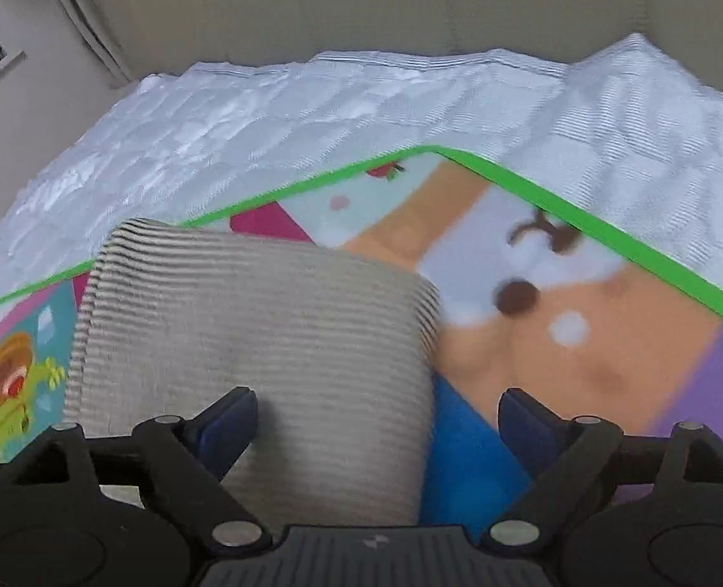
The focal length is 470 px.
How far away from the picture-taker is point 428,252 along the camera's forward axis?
9.97 inches

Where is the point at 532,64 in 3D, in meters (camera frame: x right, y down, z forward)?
(0.142, -0.191, 0.344)

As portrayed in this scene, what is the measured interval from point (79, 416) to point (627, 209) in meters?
0.270

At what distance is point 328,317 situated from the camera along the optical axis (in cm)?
15.5

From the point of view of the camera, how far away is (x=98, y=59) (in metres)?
1.303

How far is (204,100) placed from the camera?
0.540 m

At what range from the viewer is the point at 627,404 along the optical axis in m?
0.162

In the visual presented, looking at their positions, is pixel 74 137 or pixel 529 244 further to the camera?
pixel 74 137

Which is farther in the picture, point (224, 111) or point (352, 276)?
point (224, 111)

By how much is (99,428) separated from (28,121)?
1636 millimetres

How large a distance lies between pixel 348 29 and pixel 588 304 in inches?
15.80

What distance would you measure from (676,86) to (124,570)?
0.369 metres

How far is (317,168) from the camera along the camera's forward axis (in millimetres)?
349

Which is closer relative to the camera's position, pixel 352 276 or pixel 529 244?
pixel 352 276

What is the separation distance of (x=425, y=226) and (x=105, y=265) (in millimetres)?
173

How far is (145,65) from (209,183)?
0.543 m

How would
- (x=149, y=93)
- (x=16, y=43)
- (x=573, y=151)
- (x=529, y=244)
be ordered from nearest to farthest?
(x=529, y=244) < (x=573, y=151) < (x=149, y=93) < (x=16, y=43)

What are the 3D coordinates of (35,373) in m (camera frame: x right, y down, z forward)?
(-0.265, 0.066, 0.313)

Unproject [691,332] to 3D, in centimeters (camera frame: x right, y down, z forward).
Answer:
(14.0, 1.7, 16.5)

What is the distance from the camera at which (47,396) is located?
0.290 m

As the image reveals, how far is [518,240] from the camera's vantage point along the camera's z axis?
233 mm

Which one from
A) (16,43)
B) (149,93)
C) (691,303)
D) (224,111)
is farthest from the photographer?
(16,43)

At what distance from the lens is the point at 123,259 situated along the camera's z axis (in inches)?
6.09
